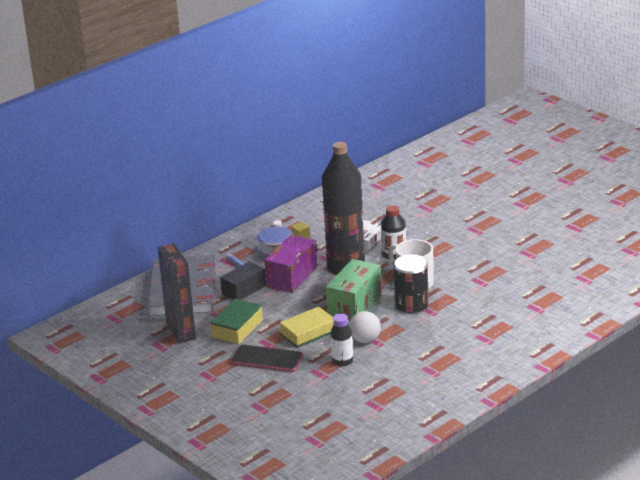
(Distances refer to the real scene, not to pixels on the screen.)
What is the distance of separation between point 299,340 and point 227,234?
528 millimetres

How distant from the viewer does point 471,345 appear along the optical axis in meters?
3.52

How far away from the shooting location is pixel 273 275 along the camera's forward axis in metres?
3.74

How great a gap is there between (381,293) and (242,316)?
330mm

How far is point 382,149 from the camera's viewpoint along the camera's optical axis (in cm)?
455.5

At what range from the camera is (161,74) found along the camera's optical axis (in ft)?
12.86

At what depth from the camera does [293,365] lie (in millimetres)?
3478

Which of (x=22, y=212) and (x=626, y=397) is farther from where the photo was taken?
(x=626, y=397)

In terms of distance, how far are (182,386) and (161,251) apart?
0.30 metres

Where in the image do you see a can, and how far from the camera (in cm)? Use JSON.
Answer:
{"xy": [411, 284], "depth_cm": 359.9}

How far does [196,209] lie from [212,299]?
19.97 inches

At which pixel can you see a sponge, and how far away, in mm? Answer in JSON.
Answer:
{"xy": [236, 321], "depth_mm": 3576}

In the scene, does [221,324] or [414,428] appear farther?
[221,324]

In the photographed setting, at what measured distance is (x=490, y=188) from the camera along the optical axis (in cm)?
411.5

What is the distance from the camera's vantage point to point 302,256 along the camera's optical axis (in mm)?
3749

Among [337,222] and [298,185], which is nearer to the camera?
[337,222]

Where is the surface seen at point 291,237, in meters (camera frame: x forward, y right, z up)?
(3.812, -0.065, 0.006)

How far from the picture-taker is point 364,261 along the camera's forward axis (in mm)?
3812

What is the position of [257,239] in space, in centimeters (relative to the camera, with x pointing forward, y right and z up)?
(389.7, -14.6, 0.1)
